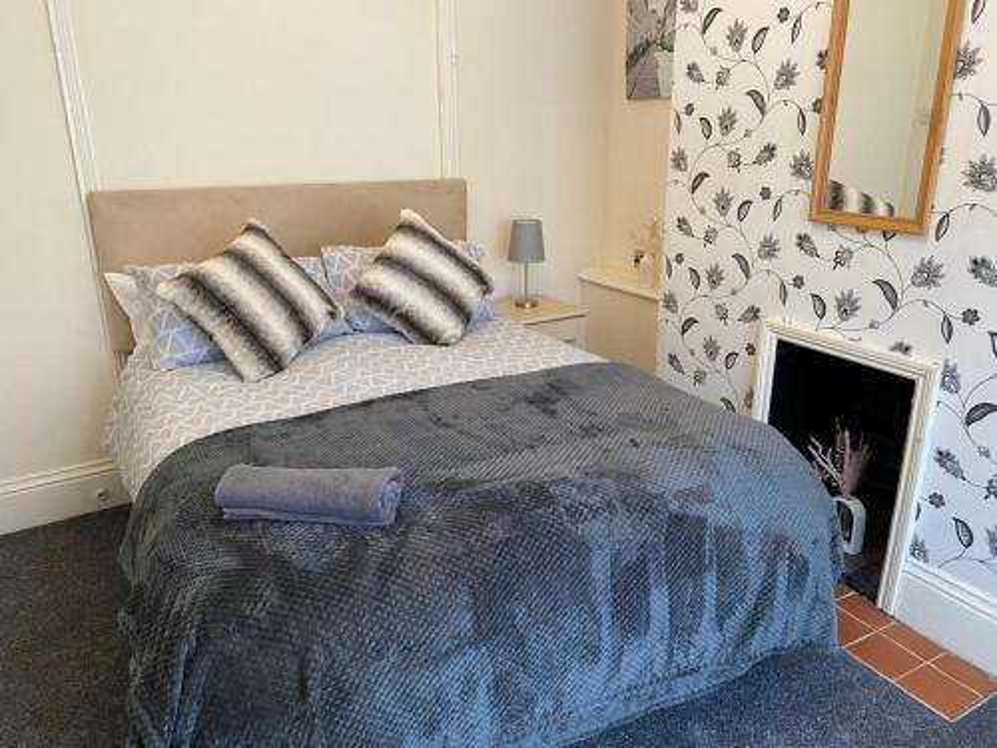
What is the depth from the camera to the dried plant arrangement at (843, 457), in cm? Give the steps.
Edge pixels: (811, 435), (852, 496)
Real size across the line of sight: about 27.2 cm
Apparent size = sqrt((852 - 811)^2 + (496 - 435)^2) = 73 px
Focal length: about 760 px
Distance from the camera = focal length * real size / apparent size = 760 * 27.2 / 73 = 283.2 cm
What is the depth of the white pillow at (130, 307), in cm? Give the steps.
Edge pixels: (104, 272), (137, 339)
Real size across the line of sight: about 28.7 cm
Apparent size = sqrt((137 - 104)^2 + (339 - 272)^2) = 75 px
Distance from the camera = focal length * real size / apparent size = 760 * 28.7 / 75 = 290.8 cm
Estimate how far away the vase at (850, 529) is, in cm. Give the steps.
Edge pixels: (847, 496), (859, 554)
Real size across the line of sight: about 21.6 cm
Apparent size = sqrt((859 - 847)^2 + (554 - 496)^2) = 59 px
Distance from the camera = focal length * real size / apparent size = 760 * 21.6 / 59 = 278.2 cm
